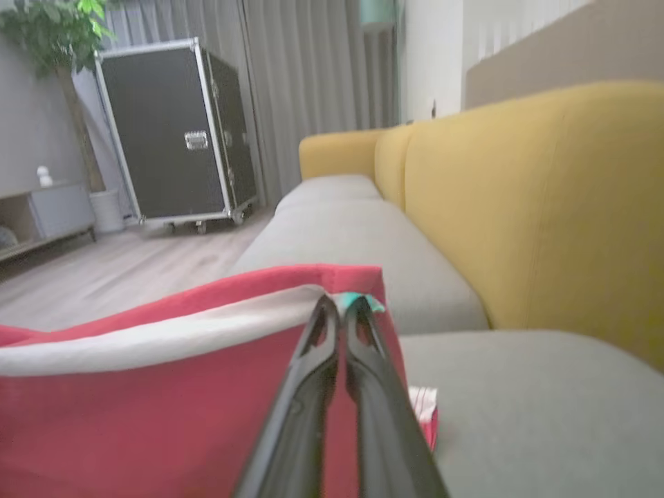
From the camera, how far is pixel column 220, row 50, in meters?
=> 3.270 meters
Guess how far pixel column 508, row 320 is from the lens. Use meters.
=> 0.588 meters
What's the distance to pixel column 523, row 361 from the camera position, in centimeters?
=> 37.9 centimeters
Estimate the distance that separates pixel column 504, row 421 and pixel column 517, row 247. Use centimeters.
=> 34.1 centimeters
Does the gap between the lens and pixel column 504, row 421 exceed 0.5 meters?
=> no
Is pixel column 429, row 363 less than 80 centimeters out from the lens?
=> yes
